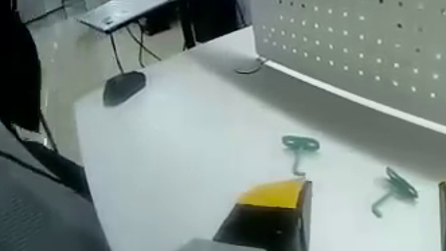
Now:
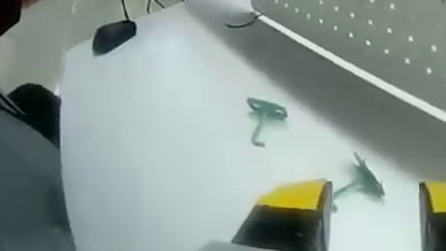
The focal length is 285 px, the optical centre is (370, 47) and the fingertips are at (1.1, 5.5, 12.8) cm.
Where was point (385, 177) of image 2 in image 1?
[414, 185]
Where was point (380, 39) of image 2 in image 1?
[389, 73]
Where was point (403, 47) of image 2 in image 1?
[409, 78]
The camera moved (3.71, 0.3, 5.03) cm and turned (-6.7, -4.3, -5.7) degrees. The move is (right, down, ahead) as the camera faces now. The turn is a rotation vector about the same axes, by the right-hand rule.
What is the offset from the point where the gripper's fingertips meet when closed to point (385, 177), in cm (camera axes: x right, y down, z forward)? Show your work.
Match in image 1: (414, 185)
Lens distortion: significant, but it mostly cancels in the depth
Corrected for the turn = (414, 185) rotated by (6.7, 4.3, 5.7) degrees = (422, 152)
Parallax in x = 422 - 385 = 37 px
Pixels from centre = 422 - 370 = 52 px
Depth = (focal length × move right - pixels from centre × move ahead) / parallax = (285 × 3.71 - 52 × 5.03) / 37 = (1057.35 - 261.56) / 37 = 795.79 / 37 = 21.5 cm
Right of the camera ≈ 1.2 cm
Down from the camera ≈ 10.6 cm
Offset = (right, down, depth) - fingertips = (1.2, 10.6, 21.5) - (1.1, 5.5, 12.8) = (0.1, 5.1, 8.7) cm
If I closed now, would that point be between the fingertips? no
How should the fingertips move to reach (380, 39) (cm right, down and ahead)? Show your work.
Match in image 1: (389, 73)
Lens distortion: small
Corrected for the turn = (389, 73) rotated by (6.7, 4.3, 5.7) degrees = (409, 43)
Parallax in x = 409 - 380 = 29 px
Pixels from centre = 409 - 370 = 39 px
Depth = (focal length × move right - pixels from centre × move ahead) / parallax = (285 × 3.71 - 39 × 5.03) / 29 = (1057.35 - 196.17) / 29 = 861.18 / 29 = 29.7 cm
Right of the camera = (x - centre x) × depth / focal length = (380 - 370) × 29.7 / 285 = 1.0 cm
Down from the camera = (y - centre y) × depth / focal length = (39 - 47) × 29.7 / 285 = -0.8 cm
Offset = (right, down, depth) - fingertips = (1.0, -0.8, 29.7) - (1.1, 5.5, 12.8) = (-0.1, -6.3, 16.9) cm
If I closed now, would that point be between the fingertips? no
